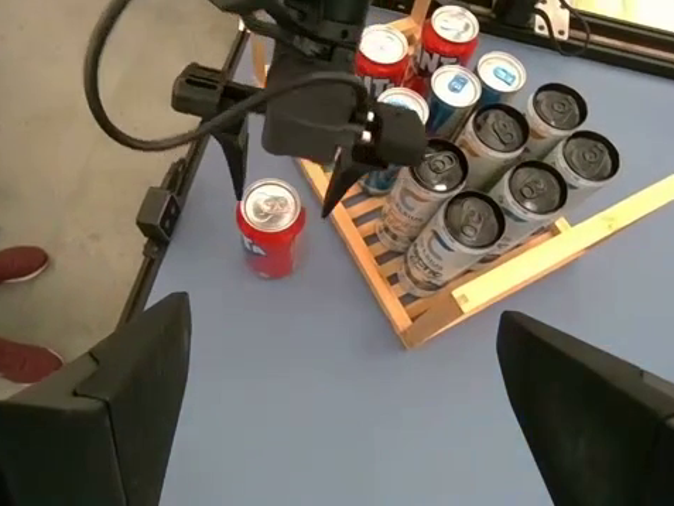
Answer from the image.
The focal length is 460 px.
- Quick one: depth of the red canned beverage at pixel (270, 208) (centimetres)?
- 41.0 cm
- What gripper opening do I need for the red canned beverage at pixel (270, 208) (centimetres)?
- 5.7 cm
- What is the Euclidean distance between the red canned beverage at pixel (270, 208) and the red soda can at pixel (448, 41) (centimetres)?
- 27.4 cm
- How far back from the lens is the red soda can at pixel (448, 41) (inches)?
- 19.3 in
